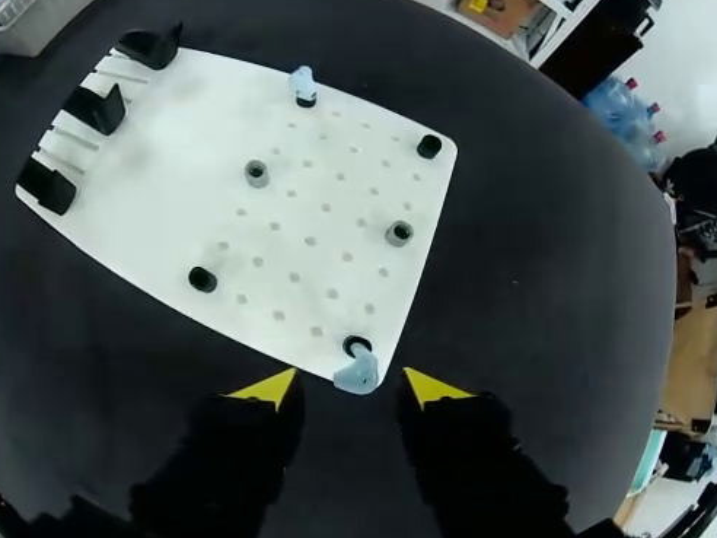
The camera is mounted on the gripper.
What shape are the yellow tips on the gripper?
The yellow tips look like pointed triangles.
How far does the camera sit from the white board at column 308, row 213? In mm, please. No need to be exact. Leave out the unit.
155
Tell me how far into the scene point column 267, row 269 sits, measured from the camera. In mm, please. No need to be exact. Leave out the unit.
146
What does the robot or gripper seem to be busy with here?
Handling small parts on a pegboard
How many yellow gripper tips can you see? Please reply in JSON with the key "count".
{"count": 2}
